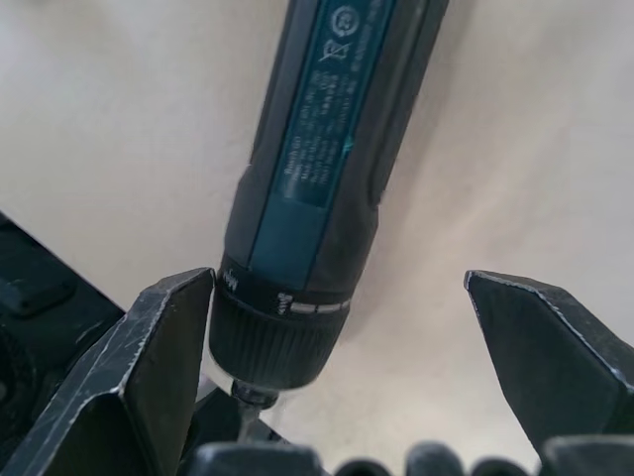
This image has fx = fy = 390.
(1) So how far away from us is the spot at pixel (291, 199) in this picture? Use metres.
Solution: Depth: 0.085 metres.
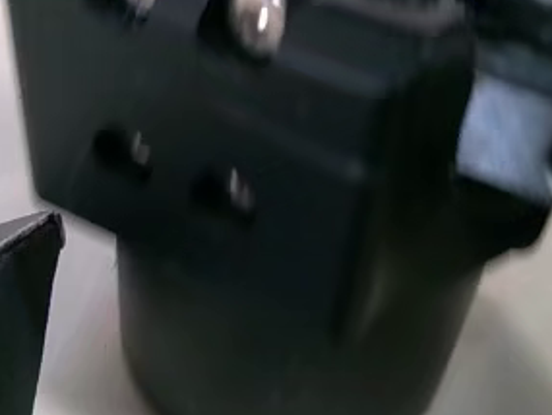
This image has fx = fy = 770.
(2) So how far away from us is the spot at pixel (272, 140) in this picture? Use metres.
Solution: Depth: 0.054 metres.
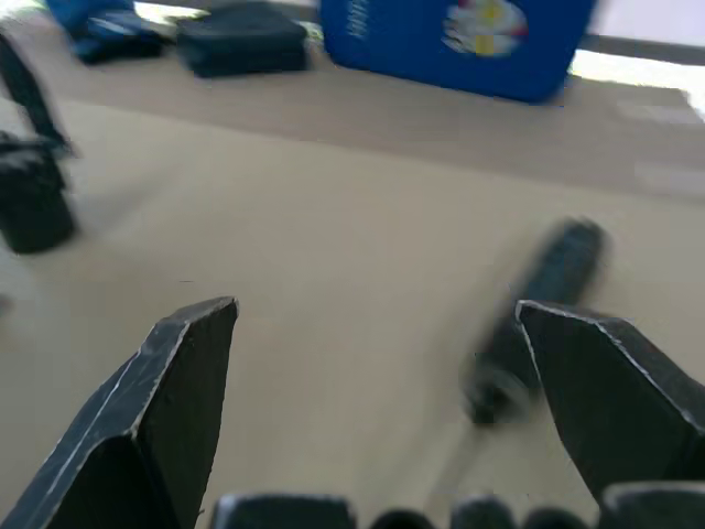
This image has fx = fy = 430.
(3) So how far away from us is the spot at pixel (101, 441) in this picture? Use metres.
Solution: Depth: 0.056 metres.
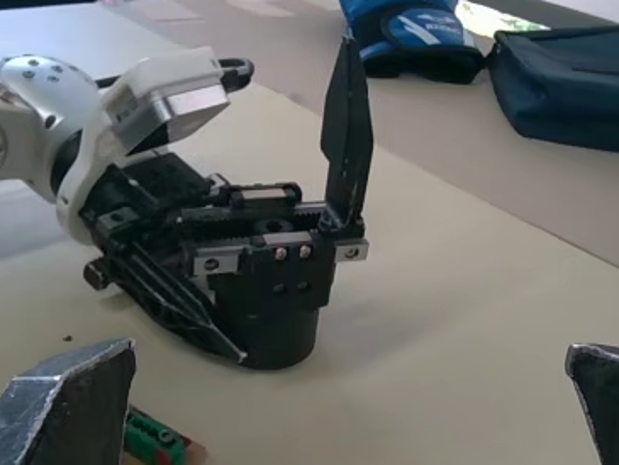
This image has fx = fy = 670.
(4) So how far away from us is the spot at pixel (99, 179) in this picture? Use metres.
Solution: Depth: 0.289 metres.
